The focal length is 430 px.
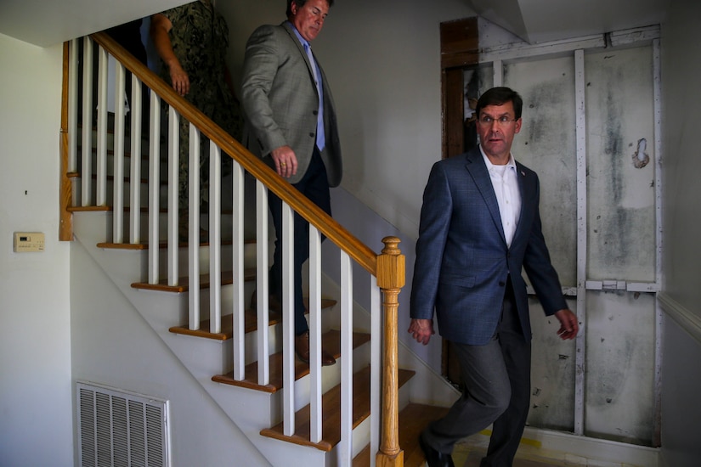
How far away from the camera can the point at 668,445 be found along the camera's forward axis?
6.30 ft

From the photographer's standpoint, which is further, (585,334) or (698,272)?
(585,334)

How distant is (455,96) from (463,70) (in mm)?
151

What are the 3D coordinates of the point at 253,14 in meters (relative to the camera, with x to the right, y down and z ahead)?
(-0.67, -1.51, 2.98)

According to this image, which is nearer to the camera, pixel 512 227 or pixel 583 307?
pixel 512 227

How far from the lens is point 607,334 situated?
7.14ft

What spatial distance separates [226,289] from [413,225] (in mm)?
1087

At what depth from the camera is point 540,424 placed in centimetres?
229

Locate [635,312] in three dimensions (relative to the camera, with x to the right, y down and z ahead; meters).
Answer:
(1.41, 0.39, 2.13)

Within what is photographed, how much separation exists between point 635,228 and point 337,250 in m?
1.58

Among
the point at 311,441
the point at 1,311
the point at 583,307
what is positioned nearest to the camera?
the point at 311,441

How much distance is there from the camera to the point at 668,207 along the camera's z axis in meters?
1.99

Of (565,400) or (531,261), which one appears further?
(565,400)

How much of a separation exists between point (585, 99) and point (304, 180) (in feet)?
4.88

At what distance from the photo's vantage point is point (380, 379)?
60.4 inches

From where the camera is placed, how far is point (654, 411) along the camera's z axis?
2.10 meters

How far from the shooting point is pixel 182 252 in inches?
82.6

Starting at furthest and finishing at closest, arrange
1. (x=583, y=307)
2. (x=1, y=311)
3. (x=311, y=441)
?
(x=583, y=307)
(x=1, y=311)
(x=311, y=441)

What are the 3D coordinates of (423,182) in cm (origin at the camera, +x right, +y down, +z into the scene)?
(42, -29, 247)

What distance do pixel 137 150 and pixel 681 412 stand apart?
8.32ft

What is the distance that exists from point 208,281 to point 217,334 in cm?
41

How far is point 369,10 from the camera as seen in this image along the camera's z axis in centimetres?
259

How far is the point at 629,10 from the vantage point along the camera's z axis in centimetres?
192
